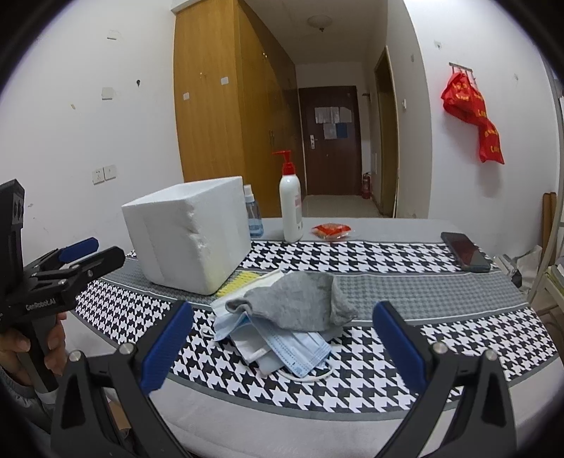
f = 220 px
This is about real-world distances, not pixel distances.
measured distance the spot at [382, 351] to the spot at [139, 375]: 9 inches.
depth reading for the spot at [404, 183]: 66 inches.
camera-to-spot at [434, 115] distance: 35 inches.
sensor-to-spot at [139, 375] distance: 2 inches.
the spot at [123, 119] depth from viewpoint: 37 inches.
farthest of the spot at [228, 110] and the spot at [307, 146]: The spot at [307, 146].
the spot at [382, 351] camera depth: 8 inches.
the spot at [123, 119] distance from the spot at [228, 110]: 30 inches.
